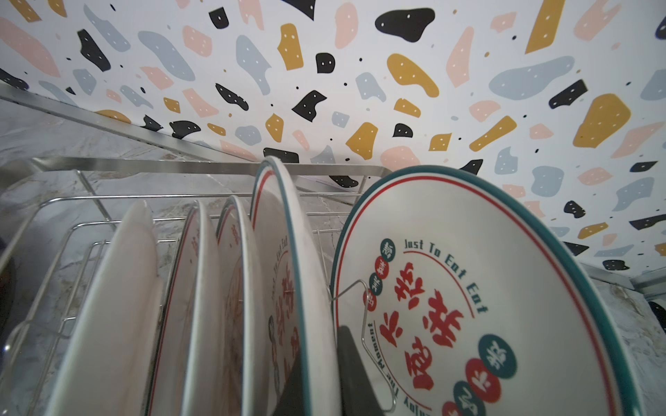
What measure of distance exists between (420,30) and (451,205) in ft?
0.589

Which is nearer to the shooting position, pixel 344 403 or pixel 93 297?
pixel 344 403

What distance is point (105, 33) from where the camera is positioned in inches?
10.48

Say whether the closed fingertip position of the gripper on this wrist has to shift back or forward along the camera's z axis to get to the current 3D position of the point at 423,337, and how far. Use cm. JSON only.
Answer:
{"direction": "forward", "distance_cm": 5.8}

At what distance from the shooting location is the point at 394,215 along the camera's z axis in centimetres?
17.3

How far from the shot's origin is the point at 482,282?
0.119m

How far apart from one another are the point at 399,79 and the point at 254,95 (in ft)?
0.580

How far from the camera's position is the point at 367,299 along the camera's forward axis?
0.200m

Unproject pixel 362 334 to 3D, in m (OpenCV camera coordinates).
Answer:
(0.030, 0.102, 0.198)

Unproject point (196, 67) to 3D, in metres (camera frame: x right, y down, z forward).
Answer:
(-0.158, -0.157, 0.280)

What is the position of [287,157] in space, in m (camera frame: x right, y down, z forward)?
(-0.064, -0.071, 0.362)

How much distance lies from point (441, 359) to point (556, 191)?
1.079ft

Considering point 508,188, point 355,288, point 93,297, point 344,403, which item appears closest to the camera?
point 344,403

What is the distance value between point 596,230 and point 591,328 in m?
0.438

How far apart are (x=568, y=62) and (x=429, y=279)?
0.245 metres

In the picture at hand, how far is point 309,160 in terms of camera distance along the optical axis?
1.182 ft

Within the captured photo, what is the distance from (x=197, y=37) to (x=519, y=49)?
0.326 m

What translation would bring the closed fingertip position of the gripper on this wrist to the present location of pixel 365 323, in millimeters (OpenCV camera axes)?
(33, 44, 107)

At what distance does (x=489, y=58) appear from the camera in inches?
8.96

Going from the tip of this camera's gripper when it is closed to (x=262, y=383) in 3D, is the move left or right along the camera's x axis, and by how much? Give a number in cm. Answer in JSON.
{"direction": "left", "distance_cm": 1.9}

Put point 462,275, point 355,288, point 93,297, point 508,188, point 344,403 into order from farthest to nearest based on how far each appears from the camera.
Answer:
1. point 508,188
2. point 355,288
3. point 462,275
4. point 93,297
5. point 344,403

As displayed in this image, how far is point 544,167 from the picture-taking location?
30.3 centimetres

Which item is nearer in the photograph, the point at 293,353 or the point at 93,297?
the point at 93,297

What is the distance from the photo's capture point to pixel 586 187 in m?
0.313

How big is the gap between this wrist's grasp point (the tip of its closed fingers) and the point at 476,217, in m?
0.092

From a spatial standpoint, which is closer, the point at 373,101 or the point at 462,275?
the point at 462,275

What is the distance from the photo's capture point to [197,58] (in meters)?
0.271
